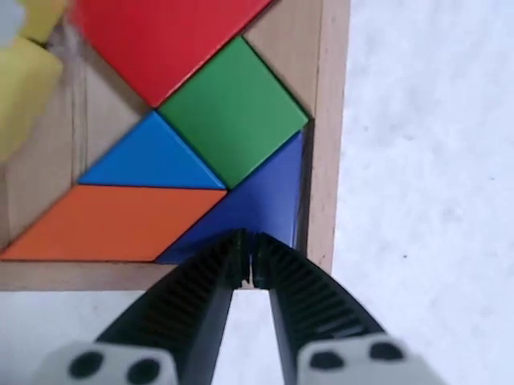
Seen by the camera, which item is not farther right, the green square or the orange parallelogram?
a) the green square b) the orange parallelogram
b
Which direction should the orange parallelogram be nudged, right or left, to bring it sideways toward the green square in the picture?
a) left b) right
b
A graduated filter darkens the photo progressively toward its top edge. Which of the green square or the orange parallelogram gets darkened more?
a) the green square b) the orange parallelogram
a
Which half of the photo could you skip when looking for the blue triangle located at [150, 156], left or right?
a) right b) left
a
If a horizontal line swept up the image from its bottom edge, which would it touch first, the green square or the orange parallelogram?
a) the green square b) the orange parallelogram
b
